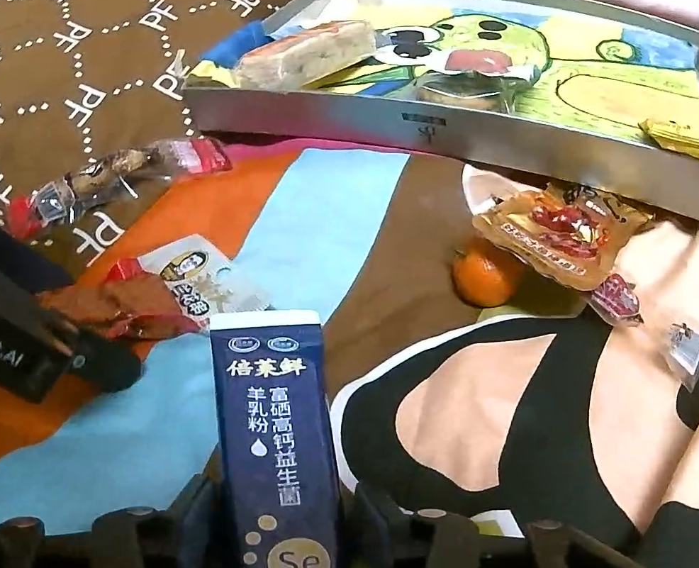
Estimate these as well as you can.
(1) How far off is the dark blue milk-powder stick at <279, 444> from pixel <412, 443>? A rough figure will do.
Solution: around 6 cm
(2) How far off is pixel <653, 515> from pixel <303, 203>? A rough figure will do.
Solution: around 22 cm
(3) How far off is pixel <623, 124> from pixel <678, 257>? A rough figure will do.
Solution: around 10 cm
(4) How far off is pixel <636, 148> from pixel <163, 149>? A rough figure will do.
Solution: around 27 cm
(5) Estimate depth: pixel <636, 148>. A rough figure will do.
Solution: around 22 cm
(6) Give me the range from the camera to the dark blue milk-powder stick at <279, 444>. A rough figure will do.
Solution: around 13 cm
